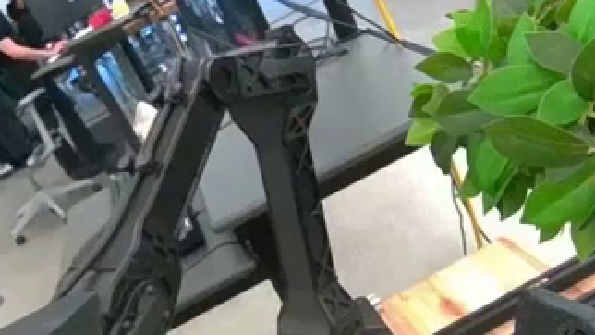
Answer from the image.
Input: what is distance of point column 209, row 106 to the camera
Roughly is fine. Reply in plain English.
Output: About 46 centimetres from the camera.
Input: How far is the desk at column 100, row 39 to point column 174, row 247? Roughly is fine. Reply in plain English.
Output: It comes to 333 centimetres.
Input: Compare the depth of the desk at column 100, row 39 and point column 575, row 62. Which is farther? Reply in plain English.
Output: The desk at column 100, row 39 is more distant.
